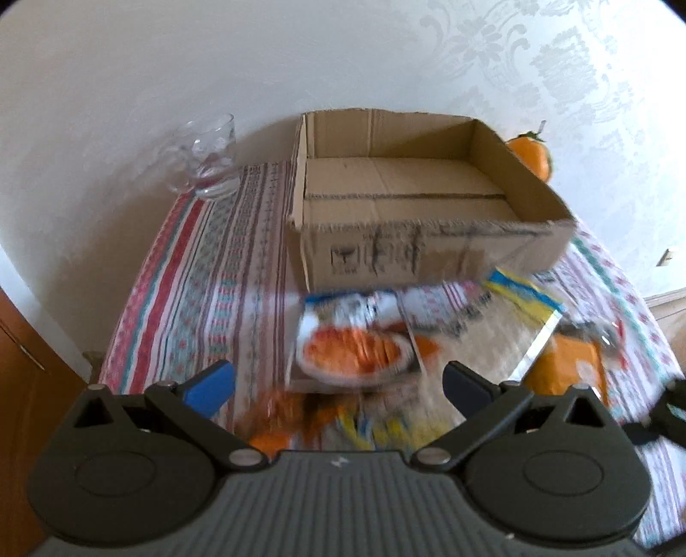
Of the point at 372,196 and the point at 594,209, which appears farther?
the point at 594,209

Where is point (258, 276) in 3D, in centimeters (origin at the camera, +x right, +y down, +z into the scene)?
(-7.1, -0.9, 28.1)

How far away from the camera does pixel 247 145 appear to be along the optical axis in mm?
405

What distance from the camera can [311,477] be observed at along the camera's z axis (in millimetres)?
55

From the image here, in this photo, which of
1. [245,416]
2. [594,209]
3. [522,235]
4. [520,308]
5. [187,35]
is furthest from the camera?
[594,209]

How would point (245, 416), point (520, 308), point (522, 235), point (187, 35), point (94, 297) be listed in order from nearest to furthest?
point (245, 416) < point (520, 308) < point (522, 235) < point (187, 35) < point (94, 297)

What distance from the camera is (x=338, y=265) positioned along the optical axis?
0.235 metres

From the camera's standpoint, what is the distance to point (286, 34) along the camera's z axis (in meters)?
0.296

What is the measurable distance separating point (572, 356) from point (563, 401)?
0.472ft

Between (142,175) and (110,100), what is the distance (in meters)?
0.138

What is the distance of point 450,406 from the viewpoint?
162 millimetres

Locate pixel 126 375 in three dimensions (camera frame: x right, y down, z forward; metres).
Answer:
(-0.171, 0.073, 0.208)

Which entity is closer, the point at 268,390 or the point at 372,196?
the point at 268,390

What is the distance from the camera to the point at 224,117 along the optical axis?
34.9 cm

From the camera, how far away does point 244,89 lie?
34.5 centimetres

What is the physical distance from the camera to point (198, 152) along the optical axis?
333 mm

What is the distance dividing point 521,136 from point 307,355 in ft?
1.364

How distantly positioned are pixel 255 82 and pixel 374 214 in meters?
0.240

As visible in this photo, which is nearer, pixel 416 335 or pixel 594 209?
pixel 416 335

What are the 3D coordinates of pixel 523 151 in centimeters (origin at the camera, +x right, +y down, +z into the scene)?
(25.7, -18.5, 35.2)

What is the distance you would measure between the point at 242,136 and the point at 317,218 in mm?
202

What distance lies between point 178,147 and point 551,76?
0.555 meters

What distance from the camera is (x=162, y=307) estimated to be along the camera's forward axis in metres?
0.256
